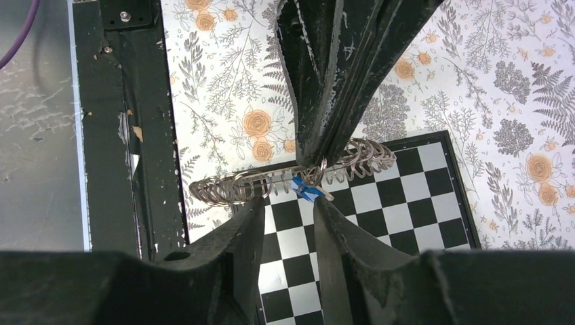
distance from camera to the spot at pixel (9, 202)? -> 14.9 in
camera to the spot at pixel (225, 208) distance pls -> 15.7 in
If I'm looking through this camera, how far away is the spot at pixel (11, 200)? -> 15.0 in
In terms of distance to the camera, which is greater: the spot at pixel (36, 198) or the spot at pixel (358, 249)? -> the spot at pixel (36, 198)
